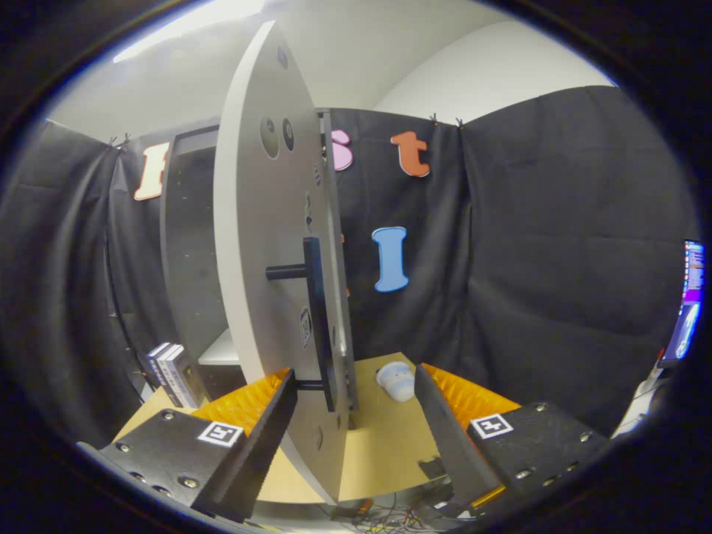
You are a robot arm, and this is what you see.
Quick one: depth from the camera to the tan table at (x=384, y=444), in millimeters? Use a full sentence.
In camera coordinates, the tan table at (x=384, y=444) has a depth of 477mm.
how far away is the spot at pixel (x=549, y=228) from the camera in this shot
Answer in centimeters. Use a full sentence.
Measured from the camera, the spot at pixel (x=549, y=228) is 69.7cm away.
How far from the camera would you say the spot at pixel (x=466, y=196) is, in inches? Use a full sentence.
The estimated depth of the spot at pixel (x=466, y=196) from the camera is 42.8in.
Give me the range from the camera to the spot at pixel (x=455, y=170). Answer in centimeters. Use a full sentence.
In this image, the depth of the spot at pixel (x=455, y=170) is roughly 106.3cm.
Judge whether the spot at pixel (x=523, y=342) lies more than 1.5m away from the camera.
nope
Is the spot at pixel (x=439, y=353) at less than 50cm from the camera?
nope
